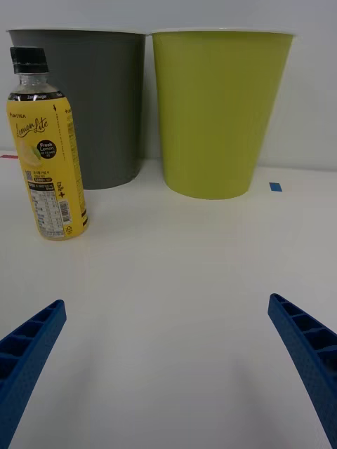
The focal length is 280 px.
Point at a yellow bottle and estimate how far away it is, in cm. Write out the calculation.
Location: (47, 165)
Edge pixels: (22, 47), (70, 238)
Size in the image = sqrt((70 - 22)^2 + (238 - 47)^2) = 197 px
Physical size ≈ 20.5 cm
Depth = focal length * physical size / size in the image = 280 * 20.5 / 197 = 29.1 cm
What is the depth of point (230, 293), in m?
0.281
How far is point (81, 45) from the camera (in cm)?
34.5
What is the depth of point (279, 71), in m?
0.368
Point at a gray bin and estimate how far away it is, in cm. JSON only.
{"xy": [105, 104], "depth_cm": 40.2}
